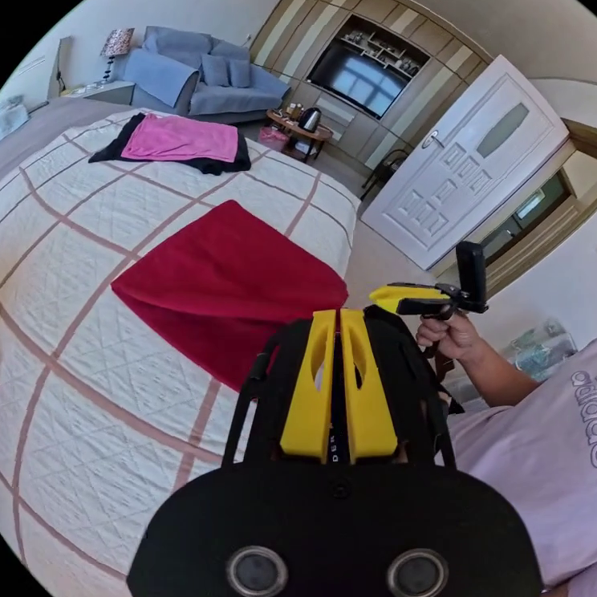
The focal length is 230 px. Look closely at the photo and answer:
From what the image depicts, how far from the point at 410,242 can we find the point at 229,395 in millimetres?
2318

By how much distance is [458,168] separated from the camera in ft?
4.709

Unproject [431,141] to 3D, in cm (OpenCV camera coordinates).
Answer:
(103.6, -133.1, 139.3)

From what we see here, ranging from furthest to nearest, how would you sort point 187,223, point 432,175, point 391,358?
point 432,175
point 187,223
point 391,358

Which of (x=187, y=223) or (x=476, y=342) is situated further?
(x=187, y=223)

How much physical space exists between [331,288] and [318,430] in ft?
1.141

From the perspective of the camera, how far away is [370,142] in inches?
112.03

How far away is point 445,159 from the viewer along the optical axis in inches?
56.56

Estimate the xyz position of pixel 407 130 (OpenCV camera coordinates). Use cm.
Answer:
(149.1, -252.8, 254.4)

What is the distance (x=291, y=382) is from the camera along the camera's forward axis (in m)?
0.081

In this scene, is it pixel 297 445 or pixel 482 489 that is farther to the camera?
pixel 297 445

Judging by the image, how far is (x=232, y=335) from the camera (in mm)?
282

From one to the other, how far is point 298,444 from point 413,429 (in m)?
0.037

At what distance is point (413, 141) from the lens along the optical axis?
260.5 centimetres

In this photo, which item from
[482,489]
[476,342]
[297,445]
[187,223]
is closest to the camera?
[482,489]

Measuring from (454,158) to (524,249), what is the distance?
1752 mm

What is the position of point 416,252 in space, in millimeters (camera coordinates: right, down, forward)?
(1224, -504, 2125)

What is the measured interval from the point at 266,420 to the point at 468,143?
2264 mm

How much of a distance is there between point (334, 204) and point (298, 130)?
1.690 meters

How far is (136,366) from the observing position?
209 millimetres

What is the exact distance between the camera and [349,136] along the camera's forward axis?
2871 mm

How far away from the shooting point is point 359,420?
64mm

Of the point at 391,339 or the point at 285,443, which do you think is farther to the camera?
the point at 391,339
